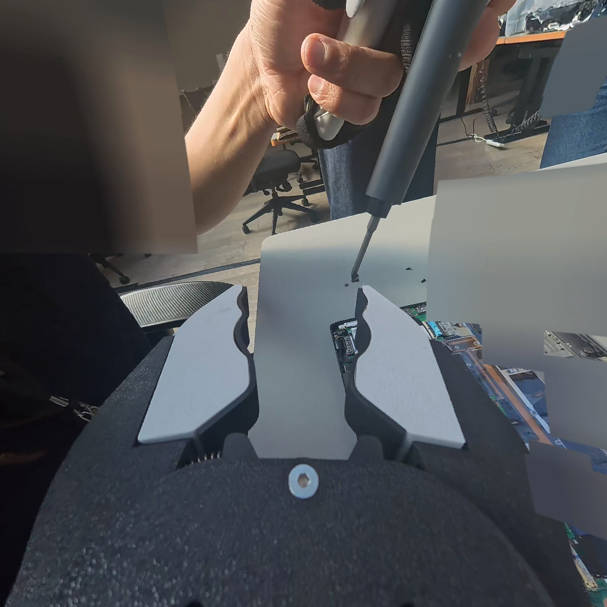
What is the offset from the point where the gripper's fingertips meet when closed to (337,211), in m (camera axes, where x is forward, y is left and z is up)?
(0.656, -0.108, 0.281)

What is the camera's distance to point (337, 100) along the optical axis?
6.09 inches

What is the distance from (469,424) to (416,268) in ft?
1.01

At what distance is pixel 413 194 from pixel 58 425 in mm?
842

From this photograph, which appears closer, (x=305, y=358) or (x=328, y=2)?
(x=328, y=2)

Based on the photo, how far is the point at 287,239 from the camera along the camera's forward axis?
1.569ft

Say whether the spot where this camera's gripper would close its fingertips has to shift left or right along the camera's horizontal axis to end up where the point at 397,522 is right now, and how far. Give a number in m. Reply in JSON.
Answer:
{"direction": "right", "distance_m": 0.017}

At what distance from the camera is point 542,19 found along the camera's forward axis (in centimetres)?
178.8

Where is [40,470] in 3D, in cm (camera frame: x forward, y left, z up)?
(19.0, 19.6, -12.5)

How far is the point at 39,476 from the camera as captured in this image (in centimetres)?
18.9

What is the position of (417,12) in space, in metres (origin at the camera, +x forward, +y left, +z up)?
(0.126, -0.057, 0.144)

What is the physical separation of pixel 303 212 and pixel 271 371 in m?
2.07

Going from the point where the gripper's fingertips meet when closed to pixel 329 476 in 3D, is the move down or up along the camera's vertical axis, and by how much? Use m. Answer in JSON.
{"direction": "down", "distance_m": 0.043}

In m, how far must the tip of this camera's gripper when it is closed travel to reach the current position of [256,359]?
0.17

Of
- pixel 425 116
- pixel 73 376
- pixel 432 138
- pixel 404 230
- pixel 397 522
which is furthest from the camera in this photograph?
pixel 432 138

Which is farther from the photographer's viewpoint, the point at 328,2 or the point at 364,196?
the point at 364,196

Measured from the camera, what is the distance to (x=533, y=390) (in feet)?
0.65

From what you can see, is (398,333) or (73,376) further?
(73,376)

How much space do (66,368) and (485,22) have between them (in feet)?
1.14

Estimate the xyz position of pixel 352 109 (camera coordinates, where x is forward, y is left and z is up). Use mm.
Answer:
(160, -30, 122)

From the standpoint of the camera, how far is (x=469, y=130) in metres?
2.90

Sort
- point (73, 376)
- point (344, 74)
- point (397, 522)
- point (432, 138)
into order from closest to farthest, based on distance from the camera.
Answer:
point (397, 522) < point (344, 74) < point (73, 376) < point (432, 138)

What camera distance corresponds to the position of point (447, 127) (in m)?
3.15

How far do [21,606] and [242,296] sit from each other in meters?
0.09

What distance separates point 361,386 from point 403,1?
7.41 inches

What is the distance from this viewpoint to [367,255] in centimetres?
38.5

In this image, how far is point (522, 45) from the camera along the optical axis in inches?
77.87
